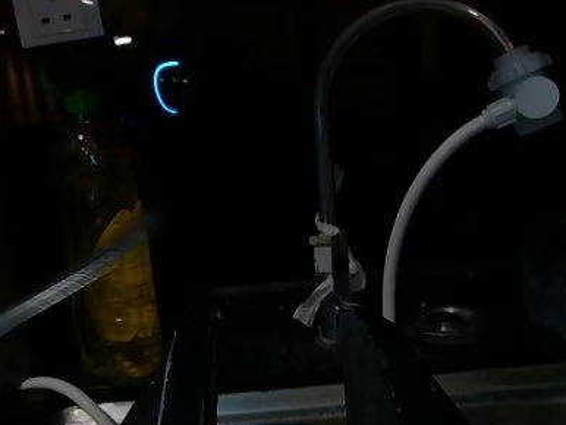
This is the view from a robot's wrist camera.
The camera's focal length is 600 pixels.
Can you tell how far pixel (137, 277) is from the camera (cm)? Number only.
50.7
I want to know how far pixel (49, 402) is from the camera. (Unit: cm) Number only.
47.3
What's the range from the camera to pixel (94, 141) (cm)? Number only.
48.2
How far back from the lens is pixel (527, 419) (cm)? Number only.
46.6
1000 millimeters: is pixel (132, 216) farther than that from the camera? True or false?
False
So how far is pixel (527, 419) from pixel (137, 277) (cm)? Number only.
33.6
